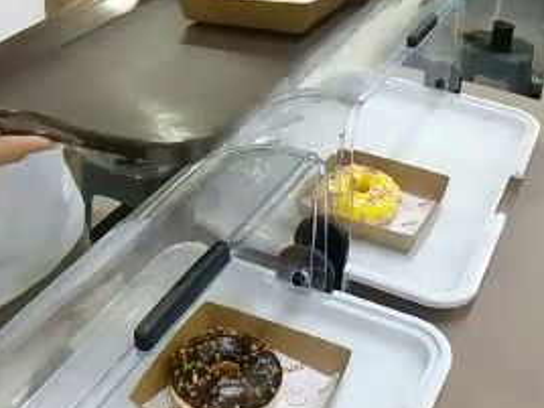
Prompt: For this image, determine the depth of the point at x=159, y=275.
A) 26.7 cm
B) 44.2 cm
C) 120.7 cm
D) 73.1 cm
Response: B) 44.2 cm

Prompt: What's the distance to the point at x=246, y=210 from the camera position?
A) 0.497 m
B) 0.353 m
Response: A) 0.497 m

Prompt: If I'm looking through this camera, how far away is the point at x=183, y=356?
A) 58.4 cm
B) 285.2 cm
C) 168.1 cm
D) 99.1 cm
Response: A) 58.4 cm

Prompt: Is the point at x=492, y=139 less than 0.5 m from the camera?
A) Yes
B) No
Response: B) No

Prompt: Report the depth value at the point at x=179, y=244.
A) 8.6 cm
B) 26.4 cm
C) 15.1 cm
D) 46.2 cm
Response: D) 46.2 cm

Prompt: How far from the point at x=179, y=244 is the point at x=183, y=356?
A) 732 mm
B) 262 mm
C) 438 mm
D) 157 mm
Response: D) 157 mm

